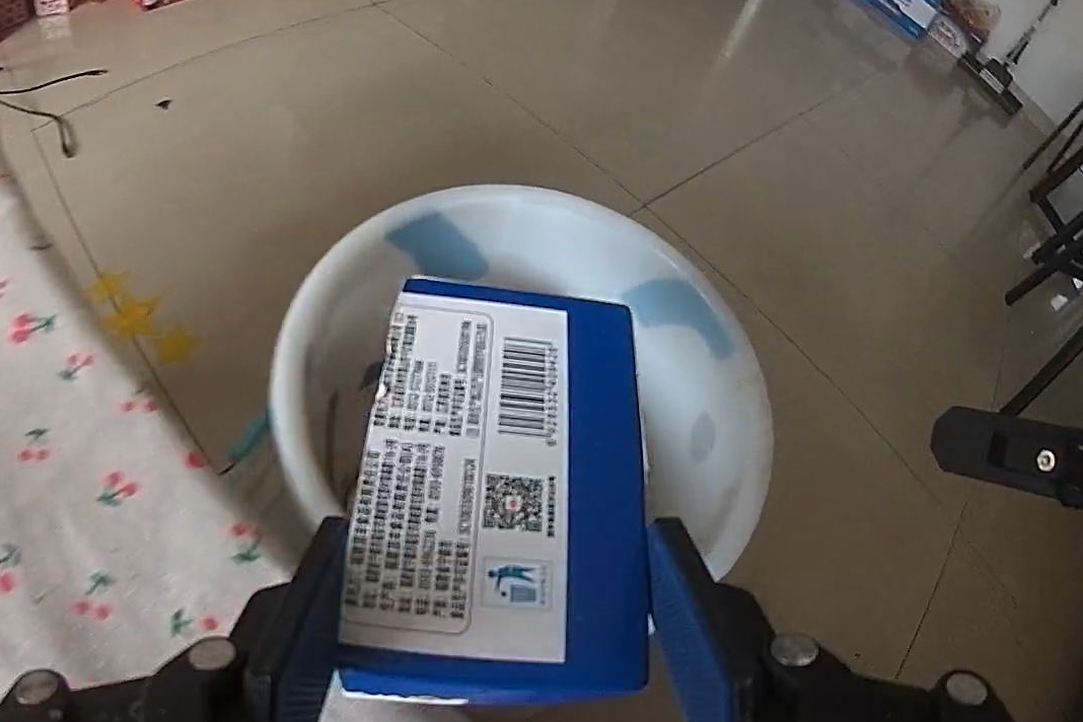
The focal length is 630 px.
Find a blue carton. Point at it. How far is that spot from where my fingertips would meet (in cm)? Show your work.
Where the fingertips would meet: pixel (497, 539), depth ≈ 13.1 cm
Blue carton: pixel (494, 551), depth ≈ 10.8 cm
Forward = object depth − fingertip depth = 10.8 − 13.1 = -2.3 cm
Right of the fingertips ≈ -0.1 cm
Down from the fingertips ≈ -0.4 cm
Distance = √(forward² + right² + down²) = √((-2.3)² + (-0.1)² + (-0.4)²) = 2.3 cm
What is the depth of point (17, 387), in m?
0.159
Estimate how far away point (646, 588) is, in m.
0.107
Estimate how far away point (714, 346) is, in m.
0.253
